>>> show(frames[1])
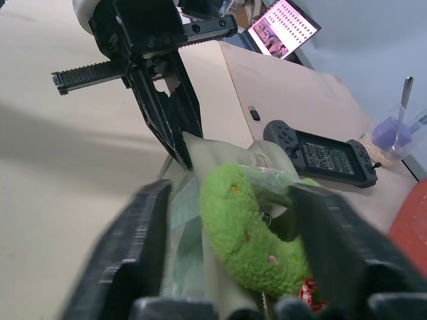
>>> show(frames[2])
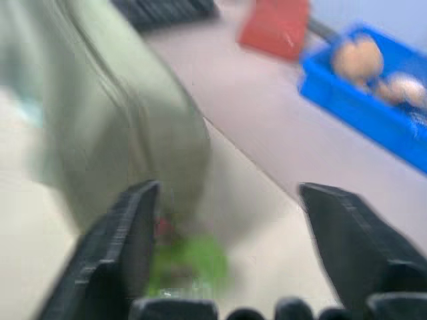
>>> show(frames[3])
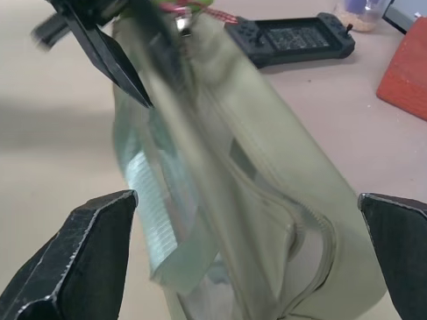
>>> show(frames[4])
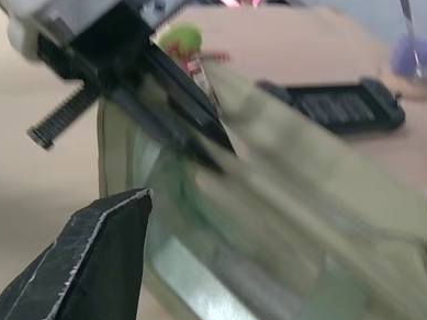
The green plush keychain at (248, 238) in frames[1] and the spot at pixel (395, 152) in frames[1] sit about 56.8cm from each other.
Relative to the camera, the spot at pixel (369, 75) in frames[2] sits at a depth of 43.0cm.
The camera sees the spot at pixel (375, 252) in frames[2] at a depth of 6.3cm.
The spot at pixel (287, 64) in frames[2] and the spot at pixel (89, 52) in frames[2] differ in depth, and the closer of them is the spot at pixel (89, 52) in frames[2].
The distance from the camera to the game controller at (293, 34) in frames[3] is 53.1cm.
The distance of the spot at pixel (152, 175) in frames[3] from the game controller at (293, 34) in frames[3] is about 39.3cm.
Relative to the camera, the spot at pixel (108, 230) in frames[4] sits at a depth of 7.7cm.
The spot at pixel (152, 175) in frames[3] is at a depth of 23.6cm.
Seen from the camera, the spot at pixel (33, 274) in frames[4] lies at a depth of 6.8cm.
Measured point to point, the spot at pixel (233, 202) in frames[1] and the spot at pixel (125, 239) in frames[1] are 3.9cm apart.
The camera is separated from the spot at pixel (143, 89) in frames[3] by 20.7cm.
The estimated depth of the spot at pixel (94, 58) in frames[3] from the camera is 21.6cm.
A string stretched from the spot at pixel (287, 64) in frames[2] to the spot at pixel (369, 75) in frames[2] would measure 13.8cm.
